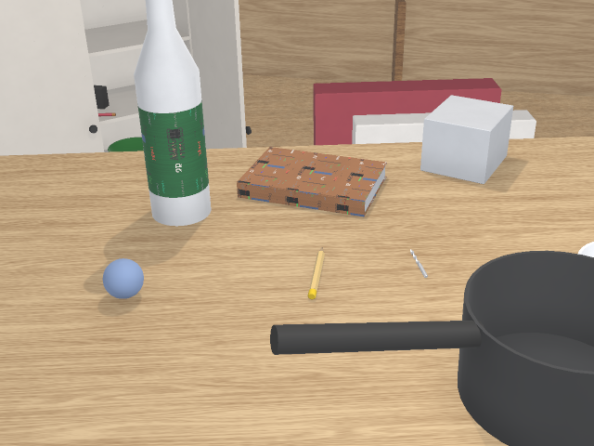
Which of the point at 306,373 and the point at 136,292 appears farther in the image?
the point at 136,292

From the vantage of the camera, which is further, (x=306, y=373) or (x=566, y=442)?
(x=306, y=373)

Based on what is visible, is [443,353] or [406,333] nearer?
[406,333]

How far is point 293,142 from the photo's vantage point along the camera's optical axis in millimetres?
3429

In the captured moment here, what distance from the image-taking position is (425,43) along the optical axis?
12.970 feet

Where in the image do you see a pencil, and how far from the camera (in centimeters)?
(316, 274), 81.1 centimeters

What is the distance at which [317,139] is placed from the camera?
102.28 inches

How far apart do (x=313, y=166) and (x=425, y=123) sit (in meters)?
0.165

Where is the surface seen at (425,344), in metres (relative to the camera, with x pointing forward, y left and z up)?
(0.573, -0.100, -0.094)

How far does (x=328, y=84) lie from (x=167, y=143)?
1.795 metres

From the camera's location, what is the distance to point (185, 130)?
868 mm

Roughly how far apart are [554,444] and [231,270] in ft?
1.296

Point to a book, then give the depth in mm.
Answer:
[313,180], 978 mm

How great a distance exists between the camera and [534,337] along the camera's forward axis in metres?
0.717

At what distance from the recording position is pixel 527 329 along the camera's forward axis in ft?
2.370

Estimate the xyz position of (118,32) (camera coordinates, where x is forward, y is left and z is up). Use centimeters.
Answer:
(253.5, 61.3, 65.5)

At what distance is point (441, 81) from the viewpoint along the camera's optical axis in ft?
8.549

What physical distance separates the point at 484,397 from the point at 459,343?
2.32 inches

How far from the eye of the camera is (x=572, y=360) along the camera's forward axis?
0.688m
